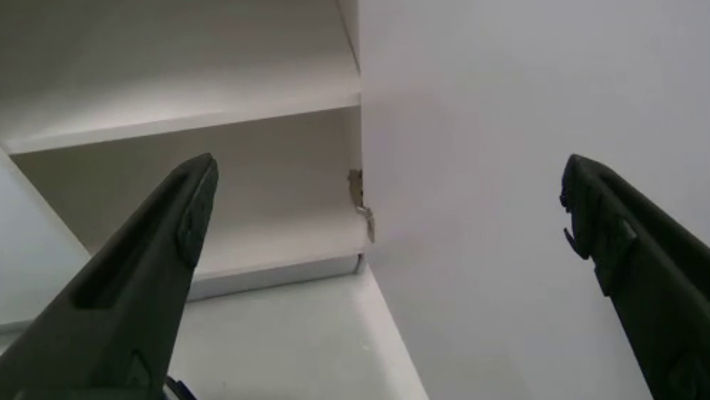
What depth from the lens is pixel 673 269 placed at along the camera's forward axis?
0.265ft

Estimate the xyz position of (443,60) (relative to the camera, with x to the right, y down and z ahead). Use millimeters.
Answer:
(55, -86, 284)

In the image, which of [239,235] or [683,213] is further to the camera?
[239,235]

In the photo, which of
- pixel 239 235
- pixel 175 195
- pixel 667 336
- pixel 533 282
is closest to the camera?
pixel 667 336

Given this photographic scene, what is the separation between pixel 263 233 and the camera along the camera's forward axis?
0.71 metres

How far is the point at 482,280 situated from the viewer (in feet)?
1.08

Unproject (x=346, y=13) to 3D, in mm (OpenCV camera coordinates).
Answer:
(-10, -218, 533)

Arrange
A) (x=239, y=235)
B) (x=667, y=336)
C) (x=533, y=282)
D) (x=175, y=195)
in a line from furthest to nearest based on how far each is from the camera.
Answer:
(x=239, y=235) > (x=533, y=282) > (x=175, y=195) > (x=667, y=336)

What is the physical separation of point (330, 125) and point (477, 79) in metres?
0.59

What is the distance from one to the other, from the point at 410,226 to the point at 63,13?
1.743 feet

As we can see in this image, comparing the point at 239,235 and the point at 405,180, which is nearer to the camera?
the point at 405,180

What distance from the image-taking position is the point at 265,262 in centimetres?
68.4

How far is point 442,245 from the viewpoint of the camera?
384 mm

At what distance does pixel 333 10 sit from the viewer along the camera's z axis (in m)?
0.58

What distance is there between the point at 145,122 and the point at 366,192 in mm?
265

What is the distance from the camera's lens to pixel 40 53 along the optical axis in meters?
0.55

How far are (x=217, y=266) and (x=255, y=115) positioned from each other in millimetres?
290

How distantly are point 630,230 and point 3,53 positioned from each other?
0.69 m

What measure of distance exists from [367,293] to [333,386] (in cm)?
15.6

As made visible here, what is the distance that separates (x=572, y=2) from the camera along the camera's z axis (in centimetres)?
17.2

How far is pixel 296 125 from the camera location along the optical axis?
0.83 metres

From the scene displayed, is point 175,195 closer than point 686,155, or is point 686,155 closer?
point 175,195

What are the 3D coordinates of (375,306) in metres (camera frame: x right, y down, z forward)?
(0.032, 0.175, 0.771)
